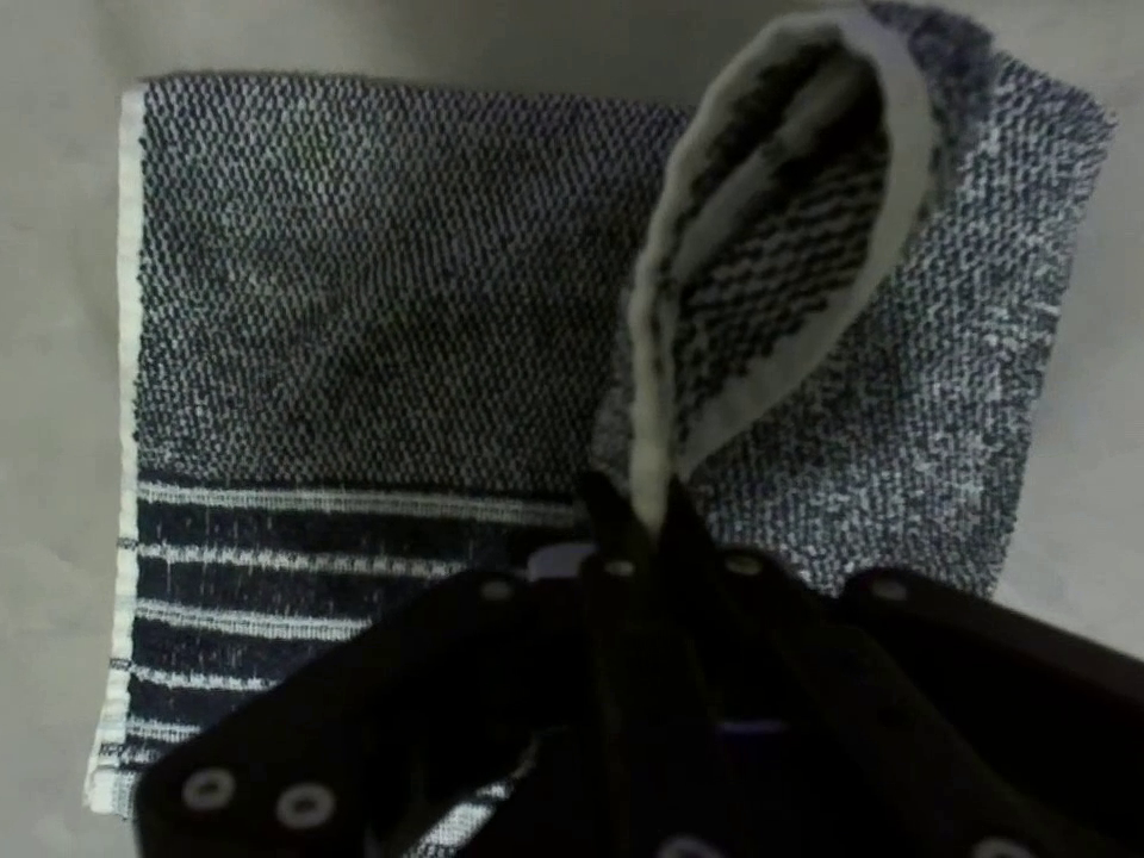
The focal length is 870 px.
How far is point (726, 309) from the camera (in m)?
0.159
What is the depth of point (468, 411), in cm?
25.1
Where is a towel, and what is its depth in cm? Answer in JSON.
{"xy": [479, 293], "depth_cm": 24.5}
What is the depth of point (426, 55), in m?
0.254
